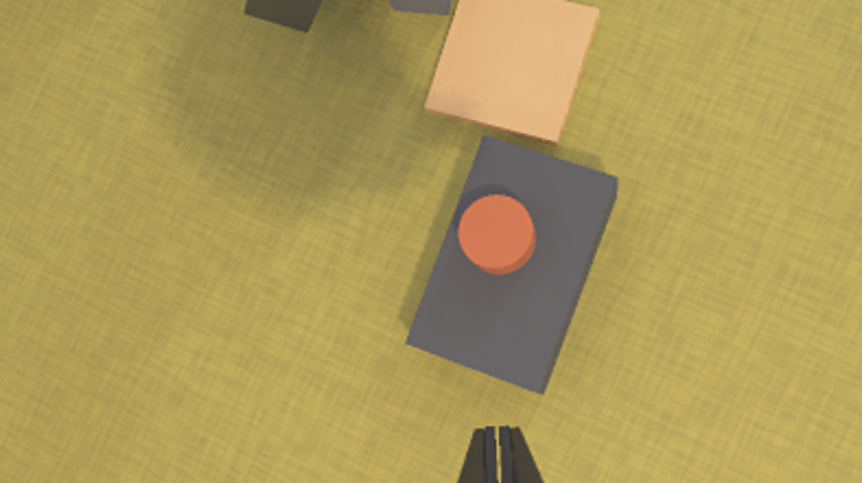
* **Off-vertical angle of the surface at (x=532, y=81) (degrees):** 90°
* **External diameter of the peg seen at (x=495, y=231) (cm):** 3.5 cm
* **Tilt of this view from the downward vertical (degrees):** 17°
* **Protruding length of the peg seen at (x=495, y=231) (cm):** 1.8 cm
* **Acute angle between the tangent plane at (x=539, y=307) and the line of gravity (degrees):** 90°
